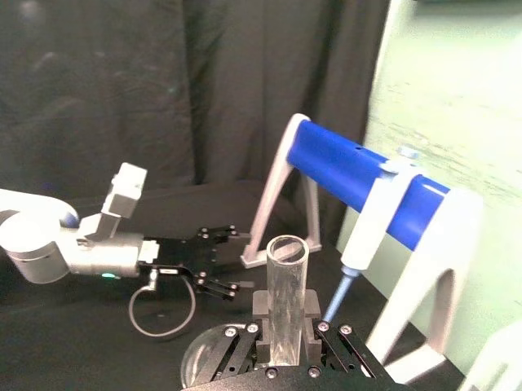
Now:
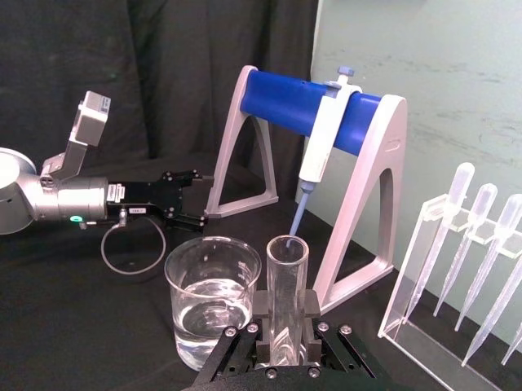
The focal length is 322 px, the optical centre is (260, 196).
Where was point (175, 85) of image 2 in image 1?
[226, 113]
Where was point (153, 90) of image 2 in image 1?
[204, 119]
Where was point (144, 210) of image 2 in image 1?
[176, 271]
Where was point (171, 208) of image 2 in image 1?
[202, 273]
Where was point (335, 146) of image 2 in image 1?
[388, 232]
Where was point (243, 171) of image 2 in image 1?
[286, 206]
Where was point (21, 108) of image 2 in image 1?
[80, 134]
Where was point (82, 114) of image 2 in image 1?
[115, 192]
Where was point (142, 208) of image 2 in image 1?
[173, 270]
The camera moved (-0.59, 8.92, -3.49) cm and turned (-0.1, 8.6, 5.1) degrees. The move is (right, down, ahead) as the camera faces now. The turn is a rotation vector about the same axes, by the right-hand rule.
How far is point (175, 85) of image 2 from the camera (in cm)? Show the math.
Same point in image 1: (226, 113)
Lens distortion: small
Without the rotation = (226, 113) rotated by (0.1, -8.6, -5.1) degrees = (168, 116)
Shift in y = 116 - 85 = 31 px
Pixels from centre = 116 - 196 = -80 px
Depth = (focal length * move down - pixels from centre * move ahead) / shift = (322 * 8.92 - (-80) * (-3.49)) / 31 = (2872.24 - 279.2) / 31 = 2593.04 / 31 = 83.6 cm
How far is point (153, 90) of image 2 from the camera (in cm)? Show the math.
Same point in image 1: (204, 119)
Lens distortion: small
Without the rotation = (204, 119) rotated by (0.1, -8.6, -5.1) degrees = (145, 123)
Shift in y = 123 - 90 = 33 px
Pixels from centre = 123 - 196 = -73 px
Depth = (focal length * move down - pixels from centre * move ahead) / shift = (322 * 8.92 - (-73) * (-3.49)) / 33 = (2872.24 - 254.77) / 33 = 2617.47 / 33 = 79.3 cm
